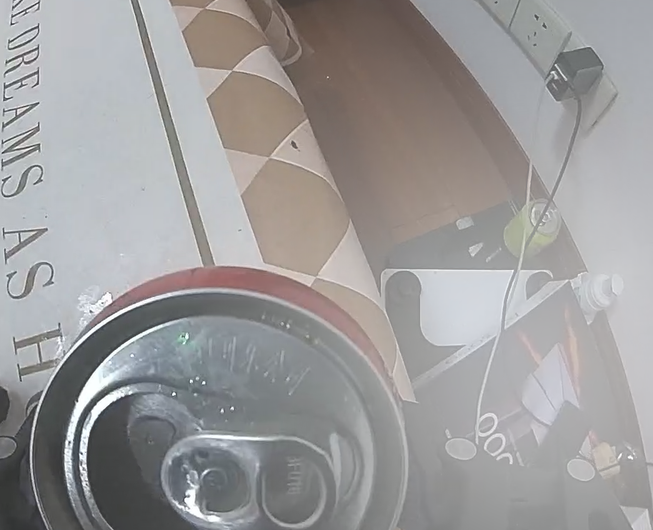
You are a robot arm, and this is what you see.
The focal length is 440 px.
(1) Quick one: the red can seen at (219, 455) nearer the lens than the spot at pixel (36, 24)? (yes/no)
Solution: yes
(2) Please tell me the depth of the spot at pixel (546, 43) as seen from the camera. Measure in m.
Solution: 0.478 m
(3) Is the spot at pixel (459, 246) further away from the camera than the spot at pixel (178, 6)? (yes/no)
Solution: yes
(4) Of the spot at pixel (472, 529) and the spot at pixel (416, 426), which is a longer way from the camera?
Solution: the spot at pixel (416, 426)
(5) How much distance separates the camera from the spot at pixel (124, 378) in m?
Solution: 0.075 m
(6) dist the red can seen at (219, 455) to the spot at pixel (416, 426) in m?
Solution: 0.045 m
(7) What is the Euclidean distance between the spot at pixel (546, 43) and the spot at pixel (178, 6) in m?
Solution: 0.477 m
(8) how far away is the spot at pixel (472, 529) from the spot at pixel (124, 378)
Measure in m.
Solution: 0.069 m
